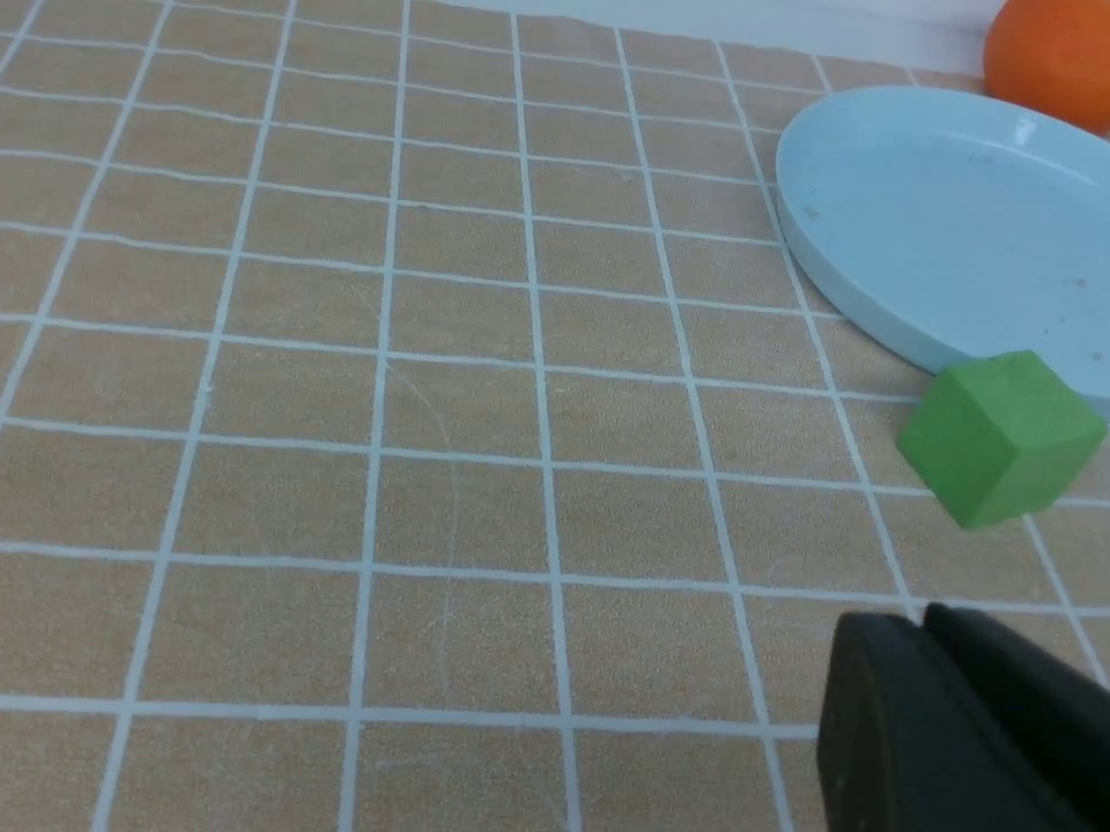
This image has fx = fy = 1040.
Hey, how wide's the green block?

2.0 in

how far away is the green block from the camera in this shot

11.2 in

